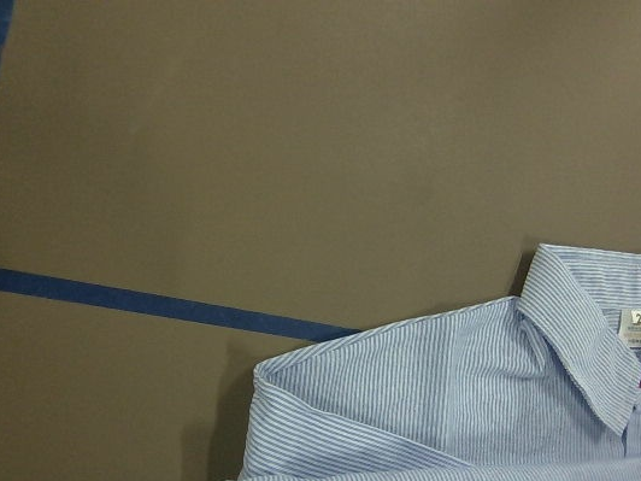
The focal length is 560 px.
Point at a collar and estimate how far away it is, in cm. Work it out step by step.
Pixel: (574, 282)
Edges: (605, 423), (620, 251)
Size in the image = √((620 − 605)² + (423 − 251)²) = 173 px
Physical size ≈ 10.7 cm
Distance from the camera = focal length × physical size / size in the image = 560 × 10.7 / 173 = 34.6 cm
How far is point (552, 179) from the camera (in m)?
0.34
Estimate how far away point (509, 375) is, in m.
0.33
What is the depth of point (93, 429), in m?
0.26
